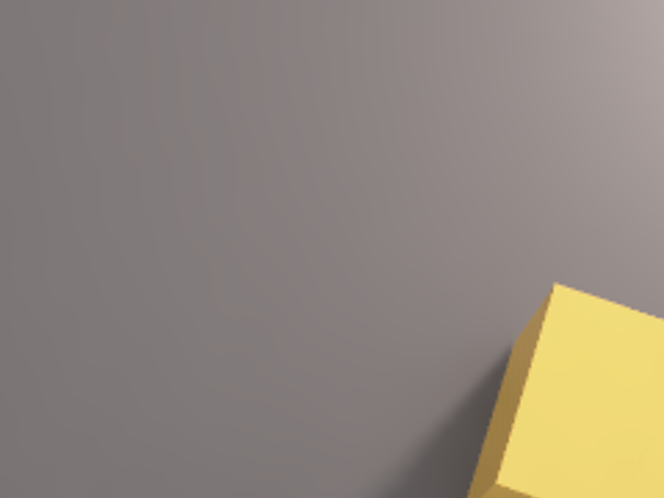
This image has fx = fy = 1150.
1. Which object, pixel (172,45) or the block at (615,424), has more distance to the camera? Tell me briefly.
Probably pixel (172,45).
2. Now find how far pixel (582,231) is from the block at (615,424). (Unit: centimetres) Tell me briefly.
The distance is about 7.2 centimetres.
3. Give the depth of pixel (84,76) relative to the camera. (Unit: centimetres) Tell me briefly.
Approximately 29.5 centimetres.
